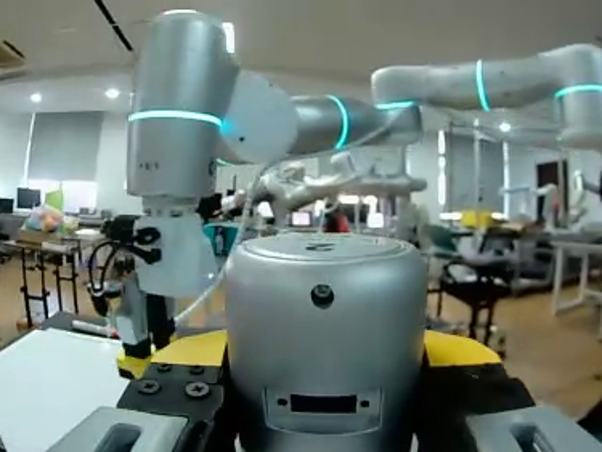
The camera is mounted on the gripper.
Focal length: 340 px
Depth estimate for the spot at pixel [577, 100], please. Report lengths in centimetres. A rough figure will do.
39
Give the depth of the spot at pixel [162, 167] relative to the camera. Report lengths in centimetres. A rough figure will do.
29
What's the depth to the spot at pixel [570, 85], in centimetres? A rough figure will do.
40
